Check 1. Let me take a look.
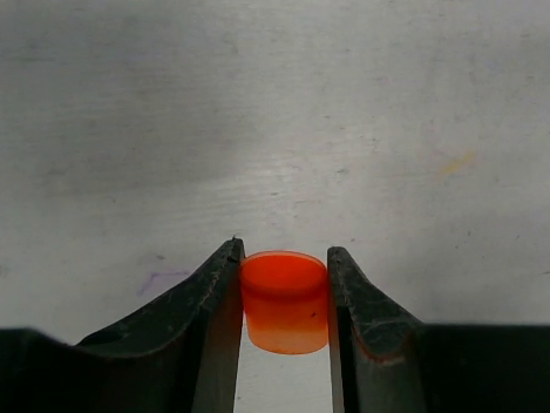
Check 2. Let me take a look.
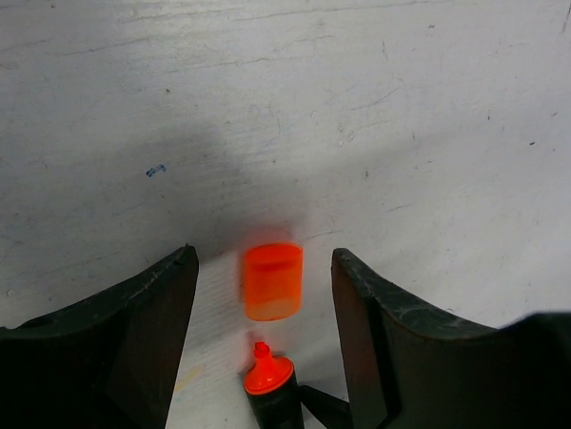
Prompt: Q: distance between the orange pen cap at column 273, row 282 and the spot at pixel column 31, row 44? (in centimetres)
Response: 11.7

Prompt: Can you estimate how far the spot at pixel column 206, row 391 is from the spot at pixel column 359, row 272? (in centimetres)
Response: 12.2

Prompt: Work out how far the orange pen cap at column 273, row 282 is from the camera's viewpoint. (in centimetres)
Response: 16.1

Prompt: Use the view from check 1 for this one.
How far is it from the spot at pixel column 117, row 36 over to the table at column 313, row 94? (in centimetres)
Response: 8.4

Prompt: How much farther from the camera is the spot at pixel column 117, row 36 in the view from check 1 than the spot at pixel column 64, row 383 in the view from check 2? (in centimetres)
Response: 12.3

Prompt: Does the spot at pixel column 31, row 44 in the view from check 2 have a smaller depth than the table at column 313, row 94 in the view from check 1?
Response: yes

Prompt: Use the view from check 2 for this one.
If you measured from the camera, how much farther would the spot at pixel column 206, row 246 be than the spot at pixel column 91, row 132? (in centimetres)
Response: 3.8

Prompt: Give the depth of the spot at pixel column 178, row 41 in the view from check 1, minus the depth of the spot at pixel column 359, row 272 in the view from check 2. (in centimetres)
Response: 7.6

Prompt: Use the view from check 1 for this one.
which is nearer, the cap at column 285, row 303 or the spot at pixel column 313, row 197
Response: cap at column 285, row 303

